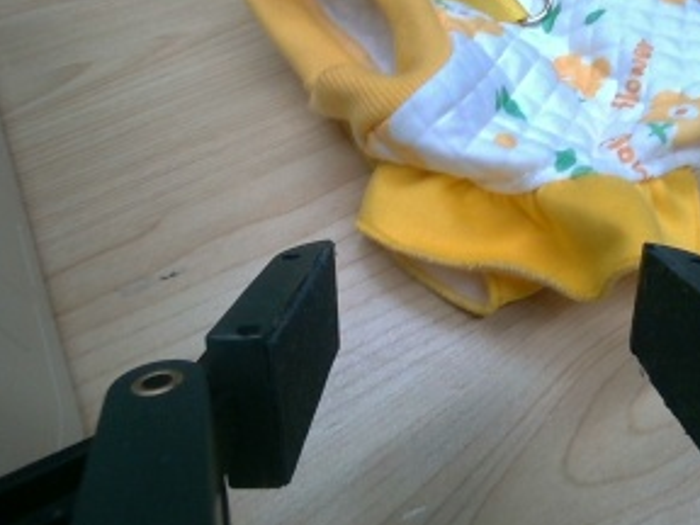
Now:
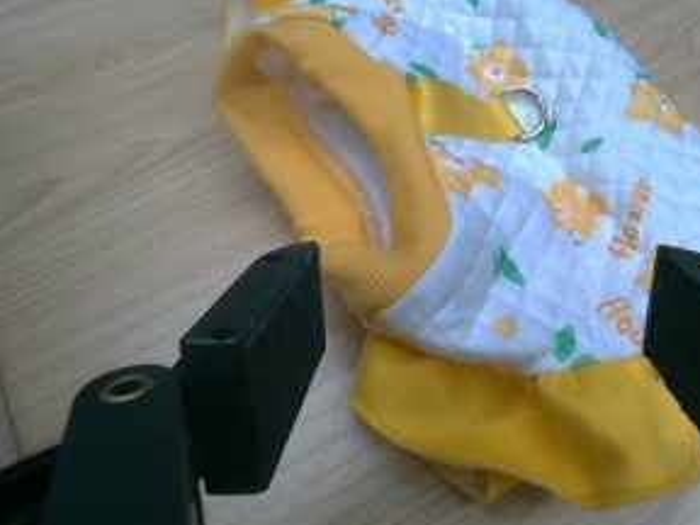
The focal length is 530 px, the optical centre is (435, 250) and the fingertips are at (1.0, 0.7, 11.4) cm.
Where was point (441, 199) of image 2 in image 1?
[443, 34]
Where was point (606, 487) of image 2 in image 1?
[604, 273]
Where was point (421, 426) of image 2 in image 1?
[422, 234]
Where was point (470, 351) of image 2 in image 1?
[470, 157]
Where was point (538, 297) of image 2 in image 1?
[539, 130]
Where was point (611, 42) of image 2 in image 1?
out of view
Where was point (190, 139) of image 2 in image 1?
[211, 33]
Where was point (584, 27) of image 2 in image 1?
out of view
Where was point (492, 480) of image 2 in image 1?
[492, 289]
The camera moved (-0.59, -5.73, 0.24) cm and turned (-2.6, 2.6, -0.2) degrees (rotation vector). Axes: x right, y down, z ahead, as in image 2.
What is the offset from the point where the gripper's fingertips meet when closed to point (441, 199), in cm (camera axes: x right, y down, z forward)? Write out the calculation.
In image 1: (443, 34)
Lens distortion: small
With the camera's turn undone = (443, 34) rotated by (2.6, -2.6, 0.2) degrees = (420, 5)
Disparity in y = 5 − 199 = -194 px
Pixels from centre = 5 − 250 = -245 px
Depth = (focal length × move down − pixels from centre × move ahead) ÷ disparity = (530 × (-5.73) − (-245) × 0.24) ÷ (-194) = (-3036.9 − (-58.8)) ÷ (-194) = -2978.1 ÷ (-194) = 15.4 cm
Right of the camera = (x − centre x) × depth ÷ focal length = (441 − 435) × 15.4 ÷ 530 = 0.2 cm
Down from the camera = (y − centre y) × depth ÷ focal length = (199 − 250) × 15.4 ÷ 530 = -1.5 cm
From the fingertips = (right, down, depth) − fingertips = (0.2, -1.5, 15.4) − (1.0, 0.7, 11.4) = (-0.8, -2.2, 4.0) cm
Between the fingers? no
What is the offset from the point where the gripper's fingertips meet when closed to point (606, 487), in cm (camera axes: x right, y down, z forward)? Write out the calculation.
In image 1: (604, 273)
Lens distortion: small
With the camera's turn undone = (604, 273) rotated by (2.6, -2.6, 0.2) degrees = (578, 249)
Disparity in y = 249 − 487 = -238 px
Pixels from centre = 249 − 250 = -1 px
Depth = (focal length × move down − pixels from centre × move ahead) ÷ disparity = (530 × (-5.73) − (-1) × 0.24) ÷ (-238) = (-3036.9 − (-0.24)) ÷ (-238) = -3036.66 ÷ (-238) = 12.8 cm
Right of the camera = (x − centre x) × depth ÷ focal length = (606 − 435) × 12.8 ÷ 530 = 4.1 cm
Down from the camera = (y − centre y) × depth ÷ focal length = (487 − 250) × 12.8 ÷ 530 = 5.7 cm
From the fingertips = (right, down, depth) − fingertips = (4.1, 5.7, 12.8) − (1.0, 0.7, 11.4) = (3.1, 5.0, 1.4) cm
Between the fingers? no
